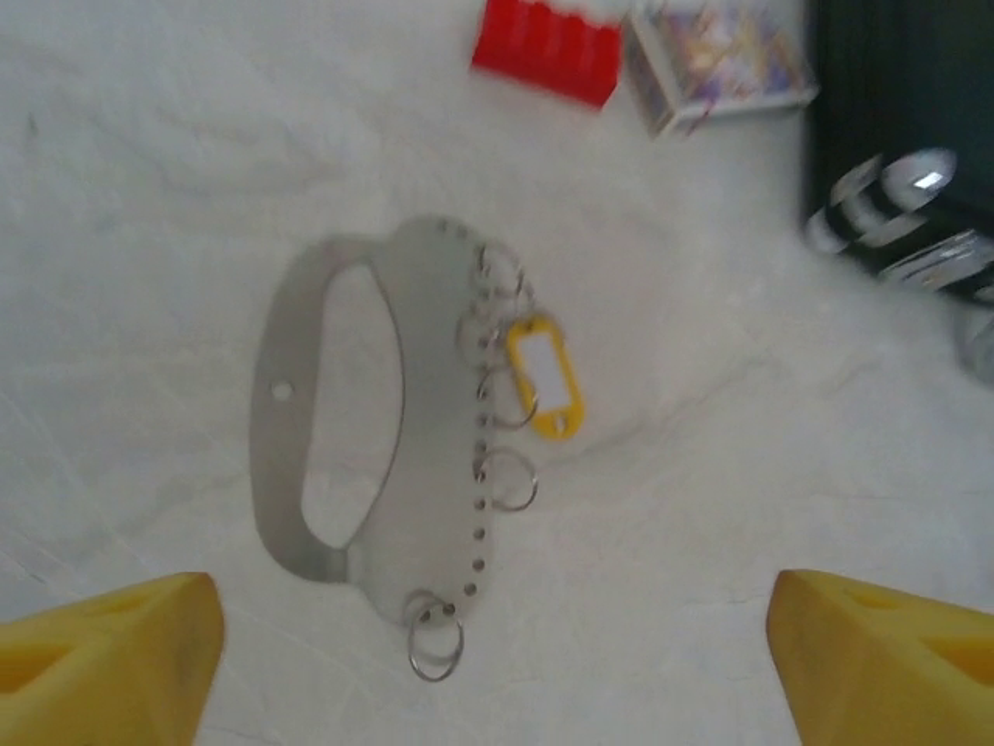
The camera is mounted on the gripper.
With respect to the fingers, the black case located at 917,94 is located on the right.
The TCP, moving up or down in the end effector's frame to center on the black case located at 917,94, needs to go 2.6 inches up.
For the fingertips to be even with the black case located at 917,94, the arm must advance 8.3 inches.
